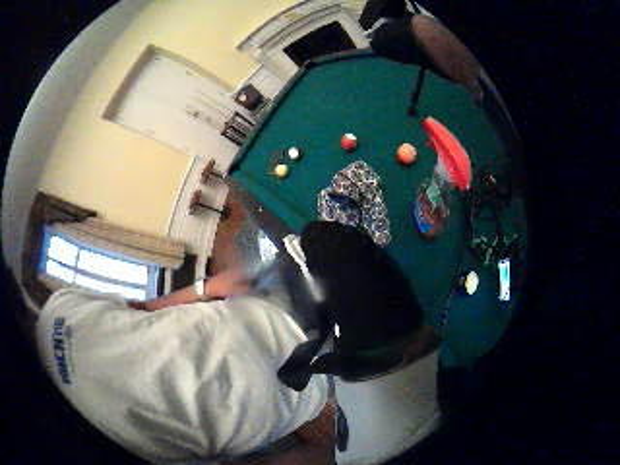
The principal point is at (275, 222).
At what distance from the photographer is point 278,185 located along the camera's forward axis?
0.69 m

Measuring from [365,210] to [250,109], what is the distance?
9.078ft

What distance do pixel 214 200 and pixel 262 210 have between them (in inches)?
84.50

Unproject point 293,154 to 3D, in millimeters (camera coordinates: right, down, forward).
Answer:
(81, -298, 615)

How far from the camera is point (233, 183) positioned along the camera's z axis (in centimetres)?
95.7

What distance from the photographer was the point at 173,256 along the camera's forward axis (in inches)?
73.07

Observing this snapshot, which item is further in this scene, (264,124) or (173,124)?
(173,124)

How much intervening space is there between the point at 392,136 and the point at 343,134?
19.2 centimetres

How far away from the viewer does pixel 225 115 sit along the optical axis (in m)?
2.39

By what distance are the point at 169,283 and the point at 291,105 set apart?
254.2cm

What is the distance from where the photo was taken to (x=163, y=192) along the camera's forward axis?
6.537ft

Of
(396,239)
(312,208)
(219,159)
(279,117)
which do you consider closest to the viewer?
(396,239)

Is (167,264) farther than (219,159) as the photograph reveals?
No

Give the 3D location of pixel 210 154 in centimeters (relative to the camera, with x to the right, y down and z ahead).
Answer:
(-117.4, -125.1, 245.4)

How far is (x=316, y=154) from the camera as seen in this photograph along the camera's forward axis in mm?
582

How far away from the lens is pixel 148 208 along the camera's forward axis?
1833 mm

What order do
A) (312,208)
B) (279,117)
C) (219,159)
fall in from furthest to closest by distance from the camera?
1. (219,159)
2. (279,117)
3. (312,208)

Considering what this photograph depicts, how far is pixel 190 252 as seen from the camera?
2208 mm

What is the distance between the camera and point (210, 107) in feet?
7.20

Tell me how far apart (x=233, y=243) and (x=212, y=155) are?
1.68 metres

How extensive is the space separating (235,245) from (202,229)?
821 millimetres

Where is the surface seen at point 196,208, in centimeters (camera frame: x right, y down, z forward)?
(-130.1, -23.8, 232.2)

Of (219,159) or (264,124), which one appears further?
(219,159)
